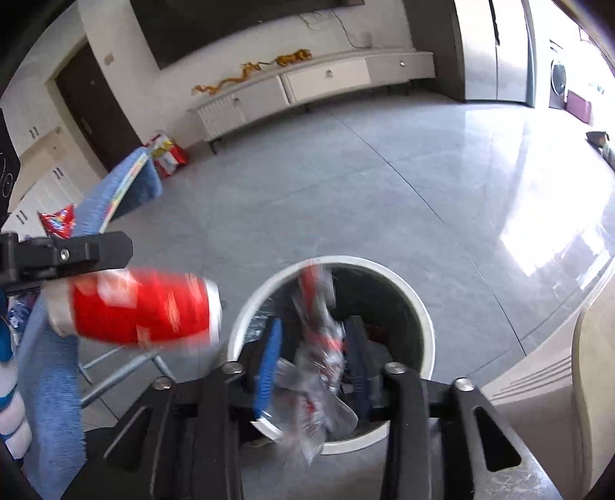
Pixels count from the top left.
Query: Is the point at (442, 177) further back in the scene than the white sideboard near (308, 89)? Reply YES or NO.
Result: NO
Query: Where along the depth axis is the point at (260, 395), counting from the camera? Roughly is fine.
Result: 7 cm
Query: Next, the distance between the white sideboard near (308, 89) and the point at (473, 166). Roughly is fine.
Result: 112 cm
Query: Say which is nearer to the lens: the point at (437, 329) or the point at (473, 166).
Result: the point at (437, 329)
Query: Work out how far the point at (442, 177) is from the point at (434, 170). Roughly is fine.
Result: 5 cm
